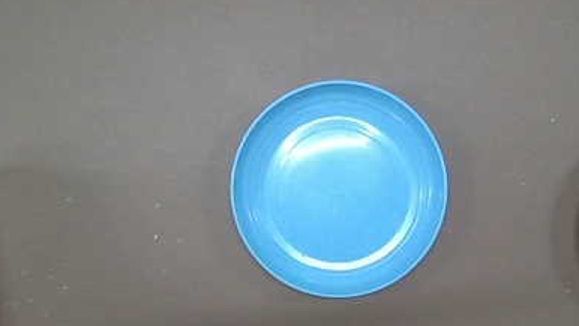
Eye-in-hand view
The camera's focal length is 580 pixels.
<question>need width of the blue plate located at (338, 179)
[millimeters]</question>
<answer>197</answer>
